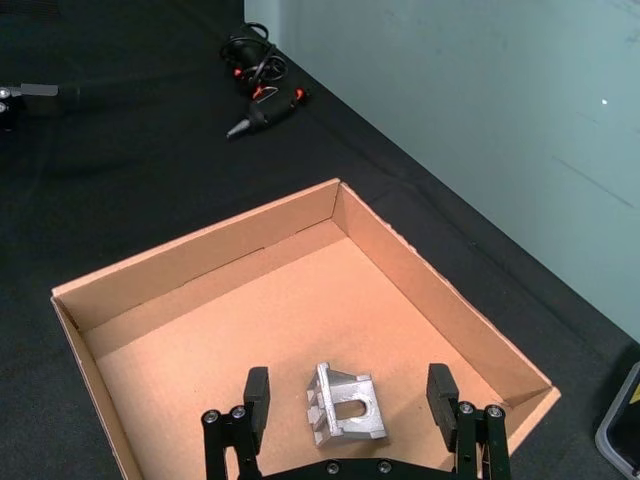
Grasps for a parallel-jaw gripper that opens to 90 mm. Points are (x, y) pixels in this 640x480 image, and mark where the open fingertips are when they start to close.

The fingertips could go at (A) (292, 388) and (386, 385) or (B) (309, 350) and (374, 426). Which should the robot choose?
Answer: A

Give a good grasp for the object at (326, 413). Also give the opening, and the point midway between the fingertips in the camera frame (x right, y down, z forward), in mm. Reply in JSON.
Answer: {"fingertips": [[290, 414], [393, 403]], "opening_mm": 61, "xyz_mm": [14, 96, 223]}

